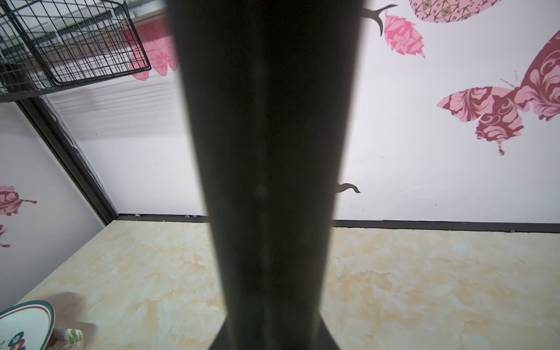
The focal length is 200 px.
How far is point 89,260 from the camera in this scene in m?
0.46

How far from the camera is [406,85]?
0.32m

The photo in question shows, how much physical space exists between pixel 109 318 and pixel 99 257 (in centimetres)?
19.0

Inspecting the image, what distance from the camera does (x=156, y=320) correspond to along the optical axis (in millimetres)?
316

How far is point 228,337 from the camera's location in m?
0.07

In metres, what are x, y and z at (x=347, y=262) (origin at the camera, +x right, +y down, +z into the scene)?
(0.129, 0.152, 0.340)

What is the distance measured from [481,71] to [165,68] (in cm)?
53.6

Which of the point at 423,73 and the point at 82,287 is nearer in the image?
the point at 423,73

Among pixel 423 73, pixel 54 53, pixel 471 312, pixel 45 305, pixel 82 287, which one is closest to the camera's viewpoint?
pixel 471 312

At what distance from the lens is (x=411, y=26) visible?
286mm

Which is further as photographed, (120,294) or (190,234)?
(190,234)

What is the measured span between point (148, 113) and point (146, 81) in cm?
6.5

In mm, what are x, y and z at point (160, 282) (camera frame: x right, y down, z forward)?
(-214, 203, 373)

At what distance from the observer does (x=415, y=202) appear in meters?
0.40

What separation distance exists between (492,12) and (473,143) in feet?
0.59

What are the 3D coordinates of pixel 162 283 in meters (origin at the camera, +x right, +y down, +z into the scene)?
(-0.209, 0.203, 0.372)

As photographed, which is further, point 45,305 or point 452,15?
point 45,305

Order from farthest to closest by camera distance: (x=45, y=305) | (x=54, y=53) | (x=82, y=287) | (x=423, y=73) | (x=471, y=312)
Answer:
1. (x=82, y=287)
2. (x=54, y=53)
3. (x=45, y=305)
4. (x=423, y=73)
5. (x=471, y=312)

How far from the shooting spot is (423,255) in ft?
1.07

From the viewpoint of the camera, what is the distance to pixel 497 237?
1.078 ft

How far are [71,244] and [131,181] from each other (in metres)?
0.21

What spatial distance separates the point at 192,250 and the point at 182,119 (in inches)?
10.57

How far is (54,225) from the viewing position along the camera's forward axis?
494 mm
